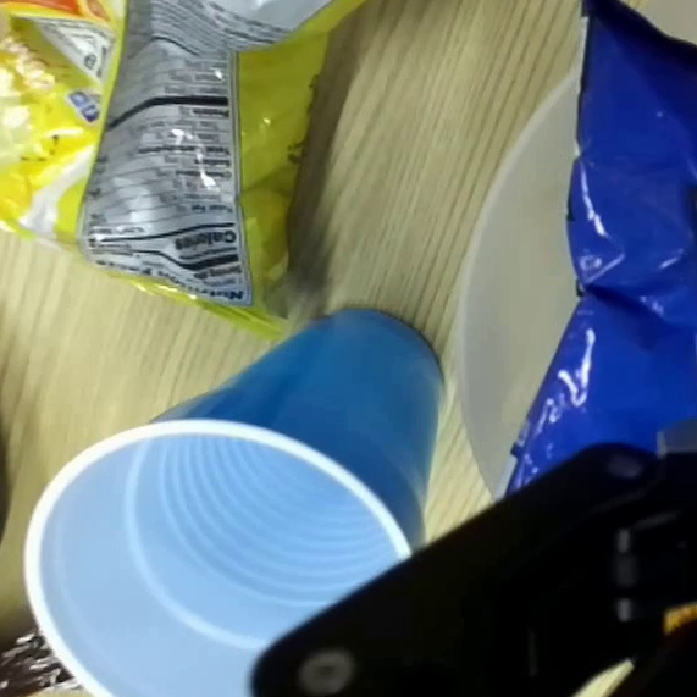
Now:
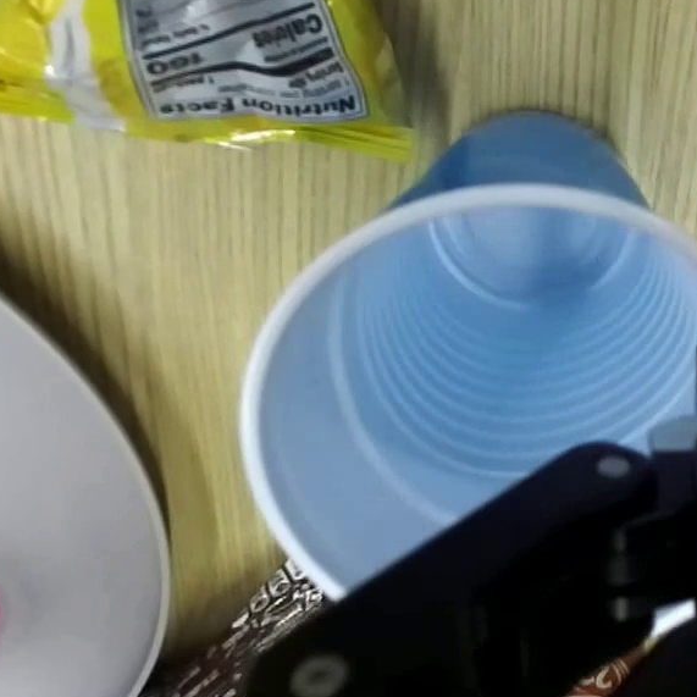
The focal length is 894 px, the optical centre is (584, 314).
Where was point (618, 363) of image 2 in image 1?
[371, 543]
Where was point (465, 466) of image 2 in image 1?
[212, 591]
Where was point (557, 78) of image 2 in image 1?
[410, 313]
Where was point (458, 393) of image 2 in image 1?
[236, 530]
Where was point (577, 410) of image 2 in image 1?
[321, 571]
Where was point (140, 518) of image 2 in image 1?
out of view
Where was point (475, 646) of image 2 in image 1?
on the gripper
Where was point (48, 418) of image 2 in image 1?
out of view
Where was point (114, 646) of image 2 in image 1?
out of view
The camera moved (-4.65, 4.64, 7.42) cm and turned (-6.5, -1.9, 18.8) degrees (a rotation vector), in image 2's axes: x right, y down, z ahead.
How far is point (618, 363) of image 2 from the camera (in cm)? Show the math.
Same point in image 1: (371, 543)
Lens distortion: small
With the camera's turn undone = (371, 543) rotated by (6.5, 1.9, -18.8) degrees = (473, 488)
Parallax in x = 473 - 618 = -145 px
Pixels from centre = 473 - 584 = -111 px
Depth = (focal length * move right - pixels from centre * move ahead) / parallax = (894 * (-4.65) - (-111) * 7.42) / (-145) = (-4157.1 - (-823.62)) / (-145) = -3333.48 / (-145) = 23.0 cm
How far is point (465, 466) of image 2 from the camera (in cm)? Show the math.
Same point in image 1: (212, 591)
Lens distortion: small
With the camera's turn undone = (212, 591) rotated by (6.5, 1.9, -18.8) degrees = (345, 577)
Parallax in x = 345 - 465 = -120 px
Pixels from centre = 345 - 584 = -239 px
Depth = (focal length * move right - pixels from centre * move ahead) / parallax = (894 * (-4.65) - (-239) * 7.42) / (-120) = (-4157.1 - (-1773.38)) / (-120) = -2383.72 / (-120) = 19.9 cm
